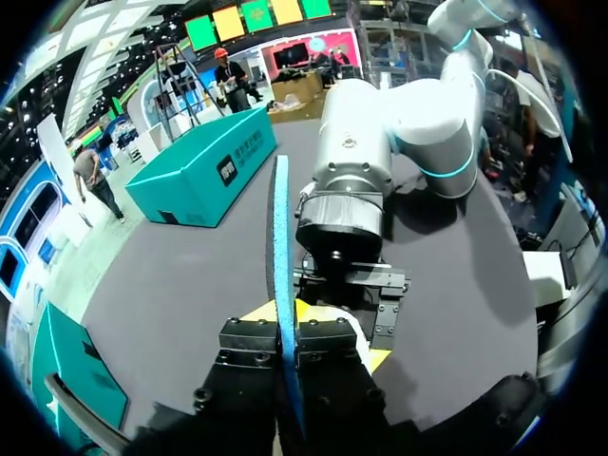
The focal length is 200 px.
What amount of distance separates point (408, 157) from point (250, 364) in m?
0.276

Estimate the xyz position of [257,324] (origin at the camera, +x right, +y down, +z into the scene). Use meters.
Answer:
(-0.018, 0.046, 0.087)

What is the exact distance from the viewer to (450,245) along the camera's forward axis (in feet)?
0.807

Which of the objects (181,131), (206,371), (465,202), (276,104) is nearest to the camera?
(206,371)

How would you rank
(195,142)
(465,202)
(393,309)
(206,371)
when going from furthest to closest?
(195,142)
(465,202)
(206,371)
(393,309)

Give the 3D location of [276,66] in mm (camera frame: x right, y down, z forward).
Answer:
(-645, -5226, 4965)

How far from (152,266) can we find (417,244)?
51.5 cm

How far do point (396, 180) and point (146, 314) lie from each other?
566mm

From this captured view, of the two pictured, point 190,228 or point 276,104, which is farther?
point 276,104

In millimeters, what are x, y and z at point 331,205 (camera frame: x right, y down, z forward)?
(23, -15, 136)

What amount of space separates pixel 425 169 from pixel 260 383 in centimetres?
28.1

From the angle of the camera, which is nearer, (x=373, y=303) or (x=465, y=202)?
(x=373, y=303)

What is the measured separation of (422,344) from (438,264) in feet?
0.388

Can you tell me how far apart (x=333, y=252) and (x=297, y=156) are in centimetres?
44.5

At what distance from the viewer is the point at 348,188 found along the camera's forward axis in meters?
0.190

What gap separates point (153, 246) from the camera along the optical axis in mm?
406

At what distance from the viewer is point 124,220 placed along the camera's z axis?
210.5 cm

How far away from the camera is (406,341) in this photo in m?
0.181

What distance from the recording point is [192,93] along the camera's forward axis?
4.131 m

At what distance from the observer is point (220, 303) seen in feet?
0.888

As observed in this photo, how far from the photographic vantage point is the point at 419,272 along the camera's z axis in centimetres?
23.6

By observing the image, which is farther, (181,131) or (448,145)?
(181,131)

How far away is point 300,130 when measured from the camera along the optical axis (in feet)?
2.269
